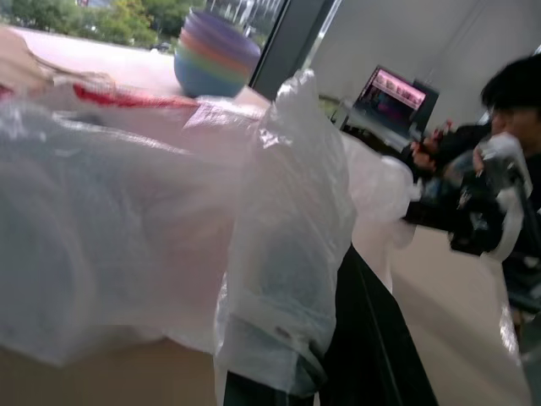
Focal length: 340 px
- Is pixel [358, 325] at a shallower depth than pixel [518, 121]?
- yep
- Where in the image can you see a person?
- [506, 110]
